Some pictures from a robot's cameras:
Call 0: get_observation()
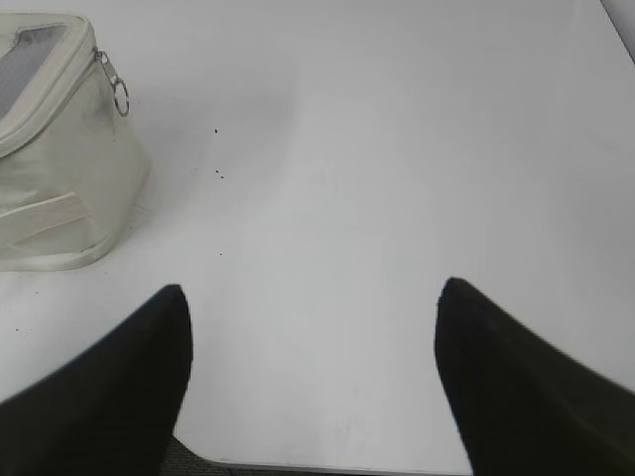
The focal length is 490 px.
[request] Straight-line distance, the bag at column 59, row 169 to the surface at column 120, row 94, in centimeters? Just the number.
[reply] 24.2
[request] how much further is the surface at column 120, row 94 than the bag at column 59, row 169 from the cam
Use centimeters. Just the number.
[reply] 21.3
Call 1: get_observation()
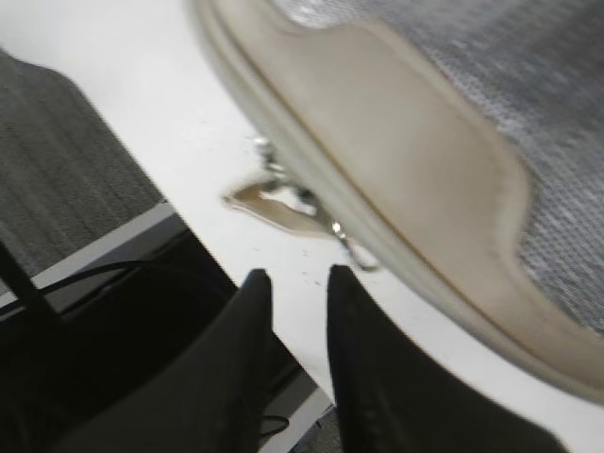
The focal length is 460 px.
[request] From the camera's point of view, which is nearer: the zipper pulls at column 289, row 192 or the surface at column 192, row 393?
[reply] surface at column 192, row 393
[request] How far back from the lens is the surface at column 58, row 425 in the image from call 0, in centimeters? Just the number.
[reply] 6.6
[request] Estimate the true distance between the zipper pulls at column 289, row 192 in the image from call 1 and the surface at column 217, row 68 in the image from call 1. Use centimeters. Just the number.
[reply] 7.7
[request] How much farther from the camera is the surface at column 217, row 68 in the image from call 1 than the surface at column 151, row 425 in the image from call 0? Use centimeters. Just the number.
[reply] 15.5
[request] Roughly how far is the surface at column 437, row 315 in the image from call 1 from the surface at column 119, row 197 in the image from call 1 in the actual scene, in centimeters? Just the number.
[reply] 130.6
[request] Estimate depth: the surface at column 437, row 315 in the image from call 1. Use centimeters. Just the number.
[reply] 21.7
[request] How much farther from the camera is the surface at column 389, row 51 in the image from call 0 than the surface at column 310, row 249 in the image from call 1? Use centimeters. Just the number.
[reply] 32.6
